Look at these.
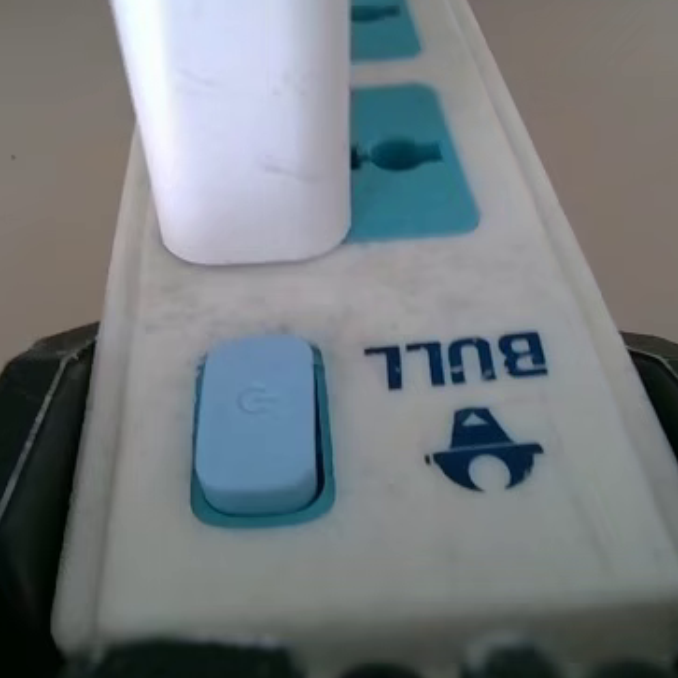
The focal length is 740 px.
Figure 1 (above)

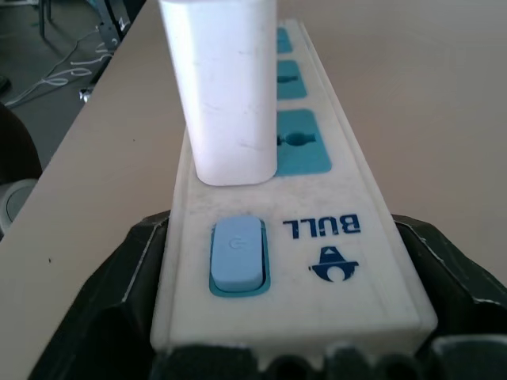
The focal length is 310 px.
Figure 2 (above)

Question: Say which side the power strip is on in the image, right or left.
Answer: right

